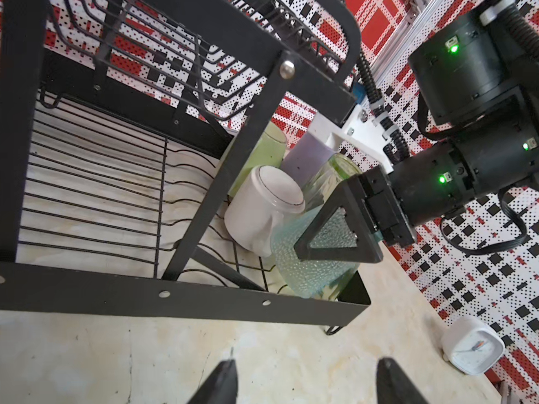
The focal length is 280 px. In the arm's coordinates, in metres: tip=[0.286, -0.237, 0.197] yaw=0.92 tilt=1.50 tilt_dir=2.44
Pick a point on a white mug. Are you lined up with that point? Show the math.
White mug: pixel (269, 197)
Going straight down, the gripper lands: below the picture
Offset right in the picture ~ -0.003 m
Offset up in the picture ~ 0.234 m
Picture right, in the arm's axes = (cos(yaw), sin(yaw)) = (cos(0.92), sin(0.92)) = (0.606, 0.796)
Picture up, in the arm's axes = (-sin(yaw), cos(yaw)) = (-0.796, 0.606)
Move = offset right * picture right + offset up * picture up = -0.003 * (0.606, 0.796) + 0.234 * (-0.796, 0.606) = (-0.188, 0.139) m
Goal = tip + move = (0.286, -0.237) + (-0.188, 0.139) = (0.098, -0.098) m
Distance to move = sqrt((-0.188)**2 + 0.139**2) = 0.234 m
Lined up (within 0.02 m)? 0.234 >= 0.02, so no
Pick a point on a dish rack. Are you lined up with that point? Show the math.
Dish rack: pixel (68, 199)
Going straight down, the gripper lands: below the picture
Offset right in the picture ~ -0.175 m
Offset up in the picture ~ 0.184 m
Picture right, in the arm's axes = (cos(yaw), sin(yaw)) = (cos(0.92), sin(0.92)) = (0.606, 0.796)
Picture up, in the arm's axes = (-sin(yaw), cos(yaw)) = (-0.796, 0.606)
Move = offset right * picture right + offset up * picture up = -0.175 * (0.606, 0.796) + 0.184 * (-0.796, 0.606) = (-0.253, -0.028) m
Goal = tip + move = (0.286, -0.237) + (-0.253, -0.028) = (0.033, -0.265) m
Distance to move = sqrt((-0.253)**2 + (-0.028)**2) = 0.255 m
Lined up (within 0.02 m)? 0.255 >= 0.02, so no
